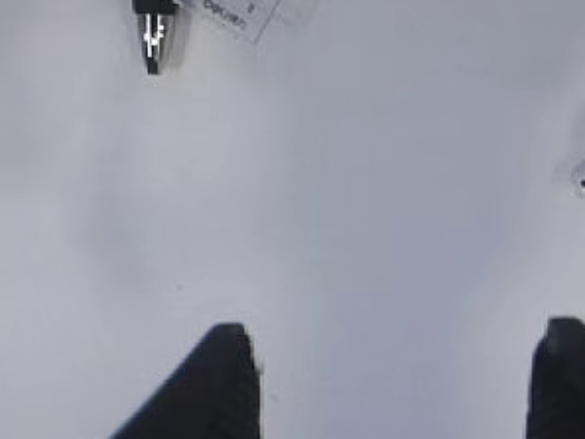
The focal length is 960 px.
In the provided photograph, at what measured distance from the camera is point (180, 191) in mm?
270

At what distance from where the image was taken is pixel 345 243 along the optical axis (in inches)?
10.26

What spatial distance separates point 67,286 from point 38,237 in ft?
0.053

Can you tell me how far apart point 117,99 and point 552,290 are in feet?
0.420

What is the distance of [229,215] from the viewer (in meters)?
0.267

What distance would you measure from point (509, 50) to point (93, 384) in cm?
14.9

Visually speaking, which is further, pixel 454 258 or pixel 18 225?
pixel 18 225

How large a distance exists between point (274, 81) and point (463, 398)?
99 mm

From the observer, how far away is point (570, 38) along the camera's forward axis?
0.237 meters

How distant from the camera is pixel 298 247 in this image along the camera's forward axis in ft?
0.866

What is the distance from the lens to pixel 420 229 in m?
0.255

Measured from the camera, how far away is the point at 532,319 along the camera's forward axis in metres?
0.252

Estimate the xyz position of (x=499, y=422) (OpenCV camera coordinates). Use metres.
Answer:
(0.055, 0.054, 0.259)

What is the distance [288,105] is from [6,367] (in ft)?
0.369

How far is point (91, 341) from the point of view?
0.932ft

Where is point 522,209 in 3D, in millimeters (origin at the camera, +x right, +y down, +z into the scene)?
(60, -2, 248)

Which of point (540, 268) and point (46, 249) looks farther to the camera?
point (46, 249)

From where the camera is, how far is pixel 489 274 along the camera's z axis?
0.829 feet

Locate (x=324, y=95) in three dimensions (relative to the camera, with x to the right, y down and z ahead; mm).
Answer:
(8, -33, 255)

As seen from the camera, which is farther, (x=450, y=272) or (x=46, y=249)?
(x=46, y=249)
